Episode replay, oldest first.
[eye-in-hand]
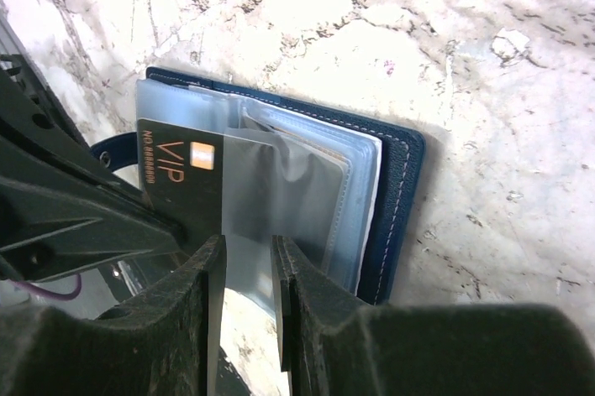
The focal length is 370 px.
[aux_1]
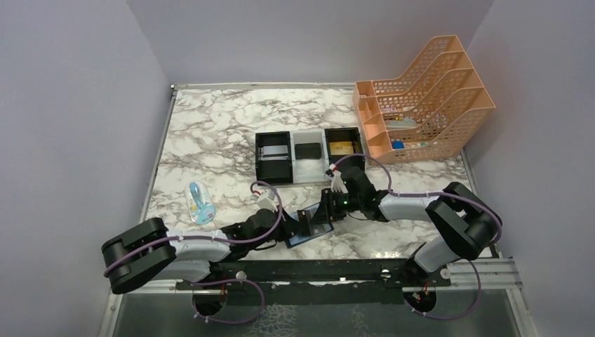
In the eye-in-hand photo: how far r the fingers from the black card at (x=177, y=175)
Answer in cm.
4.1

